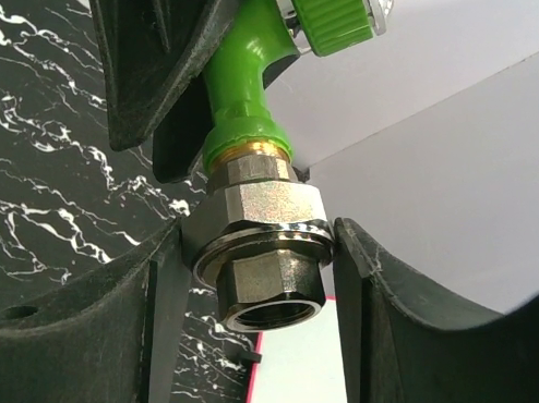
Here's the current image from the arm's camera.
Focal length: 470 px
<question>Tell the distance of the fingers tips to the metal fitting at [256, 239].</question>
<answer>0.035 m.</answer>
